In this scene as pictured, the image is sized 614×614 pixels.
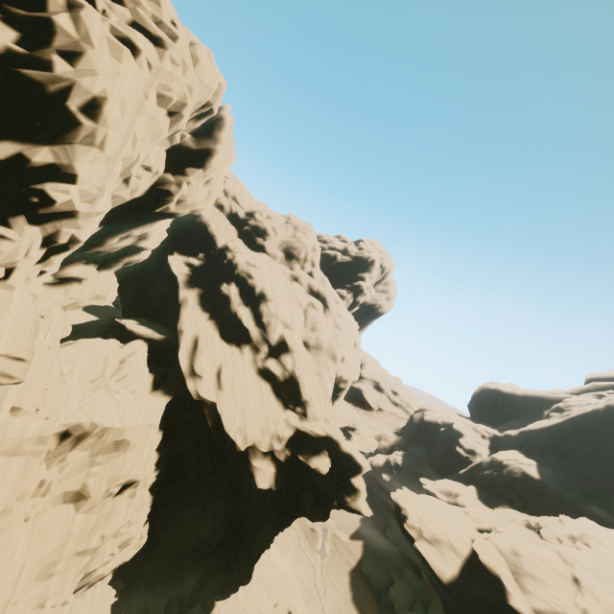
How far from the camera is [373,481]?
206 feet

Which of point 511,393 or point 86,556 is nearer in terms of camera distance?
point 86,556

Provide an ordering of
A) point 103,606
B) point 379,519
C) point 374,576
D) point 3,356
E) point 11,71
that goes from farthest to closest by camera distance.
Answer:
point 379,519, point 374,576, point 103,606, point 3,356, point 11,71

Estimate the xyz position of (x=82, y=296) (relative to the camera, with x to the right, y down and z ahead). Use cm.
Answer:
(-1855, -83, 2531)

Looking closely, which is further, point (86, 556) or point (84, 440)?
point (86, 556)

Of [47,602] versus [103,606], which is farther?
[103,606]

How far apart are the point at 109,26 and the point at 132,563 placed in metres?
30.5

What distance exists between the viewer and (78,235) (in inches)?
560

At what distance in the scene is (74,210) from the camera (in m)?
13.1

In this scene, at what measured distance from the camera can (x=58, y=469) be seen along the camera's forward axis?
14.3m

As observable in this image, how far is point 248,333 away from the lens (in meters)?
30.7

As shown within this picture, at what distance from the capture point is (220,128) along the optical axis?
2214 centimetres

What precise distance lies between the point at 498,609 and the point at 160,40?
4694 centimetres

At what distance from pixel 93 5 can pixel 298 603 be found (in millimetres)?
54790

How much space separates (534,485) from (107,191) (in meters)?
64.4

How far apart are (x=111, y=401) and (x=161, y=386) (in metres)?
5.94

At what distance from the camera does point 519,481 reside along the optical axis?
4831cm

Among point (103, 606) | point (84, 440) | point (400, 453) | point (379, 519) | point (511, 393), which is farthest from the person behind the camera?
point (511, 393)

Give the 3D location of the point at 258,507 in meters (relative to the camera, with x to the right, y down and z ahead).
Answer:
(-4.12, 16.99, 26.08)

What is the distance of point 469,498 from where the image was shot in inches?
1861

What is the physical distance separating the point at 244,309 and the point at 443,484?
1839 inches

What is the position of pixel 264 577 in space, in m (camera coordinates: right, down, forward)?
(-4.83, 30.57, 34.75)

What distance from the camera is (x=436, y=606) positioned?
38250 mm
